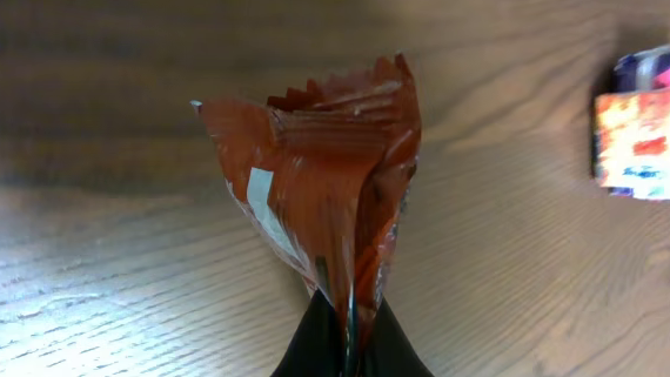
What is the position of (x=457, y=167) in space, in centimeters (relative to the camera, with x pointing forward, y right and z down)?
(22.3, 7.2, -1.3)

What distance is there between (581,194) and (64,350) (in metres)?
0.354

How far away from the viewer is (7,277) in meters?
0.114

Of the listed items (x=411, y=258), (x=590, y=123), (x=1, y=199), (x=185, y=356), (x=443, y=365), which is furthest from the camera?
(x=590, y=123)

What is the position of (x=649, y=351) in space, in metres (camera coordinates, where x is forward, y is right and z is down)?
(0.442, 0.370, 0.192)

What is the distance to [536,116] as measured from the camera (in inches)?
10.54

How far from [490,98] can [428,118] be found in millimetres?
58

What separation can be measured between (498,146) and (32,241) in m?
0.241

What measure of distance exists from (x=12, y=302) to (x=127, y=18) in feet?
0.311

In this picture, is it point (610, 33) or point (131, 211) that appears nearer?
point (131, 211)

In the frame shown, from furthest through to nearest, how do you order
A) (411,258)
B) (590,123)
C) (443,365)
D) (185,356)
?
(590,123) → (443,365) → (411,258) → (185,356)

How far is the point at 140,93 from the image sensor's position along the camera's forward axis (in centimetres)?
12.9

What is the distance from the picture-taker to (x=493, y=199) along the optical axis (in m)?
0.245

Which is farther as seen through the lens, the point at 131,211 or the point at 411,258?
the point at 411,258

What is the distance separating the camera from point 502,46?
0.786 feet

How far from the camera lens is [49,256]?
0.390 feet

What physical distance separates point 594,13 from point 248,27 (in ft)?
0.997

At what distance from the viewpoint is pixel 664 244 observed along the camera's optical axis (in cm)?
44.4

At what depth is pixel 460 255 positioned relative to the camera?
0.759 ft

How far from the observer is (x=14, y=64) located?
110 mm

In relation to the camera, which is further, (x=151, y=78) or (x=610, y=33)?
(x=610, y=33)

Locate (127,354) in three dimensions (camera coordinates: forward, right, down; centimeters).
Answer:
(13.4, -7.2, 5.8)

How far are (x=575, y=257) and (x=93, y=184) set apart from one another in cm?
34.7
